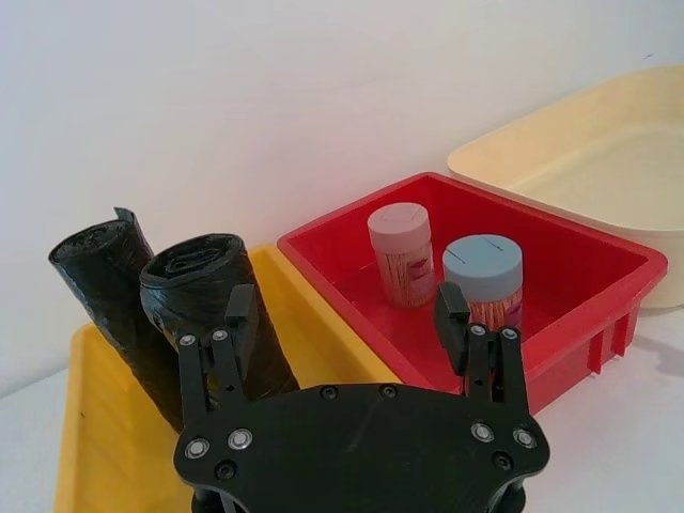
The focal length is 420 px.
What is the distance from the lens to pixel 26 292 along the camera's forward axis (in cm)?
37.5

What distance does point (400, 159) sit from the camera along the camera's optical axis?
49.2 cm

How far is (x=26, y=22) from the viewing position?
0.292 metres

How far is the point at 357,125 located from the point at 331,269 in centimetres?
15.7

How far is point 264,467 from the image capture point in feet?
0.326

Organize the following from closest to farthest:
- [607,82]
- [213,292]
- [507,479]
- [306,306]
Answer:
[507,479] < [213,292] < [306,306] < [607,82]

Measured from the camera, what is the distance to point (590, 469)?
0.237 meters

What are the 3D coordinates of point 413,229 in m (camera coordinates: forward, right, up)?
(0.338, 0.058, 0.023)

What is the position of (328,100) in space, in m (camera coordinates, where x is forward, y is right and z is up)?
(0.424, -0.012, 0.159)

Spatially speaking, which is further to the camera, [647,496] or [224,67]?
[224,67]

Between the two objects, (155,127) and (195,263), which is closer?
(195,263)

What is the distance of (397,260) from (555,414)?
0.159 metres

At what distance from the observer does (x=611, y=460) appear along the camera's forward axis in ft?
0.785

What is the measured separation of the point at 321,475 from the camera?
98 mm

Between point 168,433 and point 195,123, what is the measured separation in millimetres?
261

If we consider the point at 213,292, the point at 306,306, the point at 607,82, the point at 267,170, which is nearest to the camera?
the point at 213,292

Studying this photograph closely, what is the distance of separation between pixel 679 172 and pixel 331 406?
1.850 ft

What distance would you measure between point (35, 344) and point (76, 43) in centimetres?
27.5

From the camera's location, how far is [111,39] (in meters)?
0.318

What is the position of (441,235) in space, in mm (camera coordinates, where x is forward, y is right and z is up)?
(453, 108, 24)

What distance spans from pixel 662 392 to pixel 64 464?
14.82 inches

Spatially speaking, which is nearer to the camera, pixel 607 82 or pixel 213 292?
pixel 213 292

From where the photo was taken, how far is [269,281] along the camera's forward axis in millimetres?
403
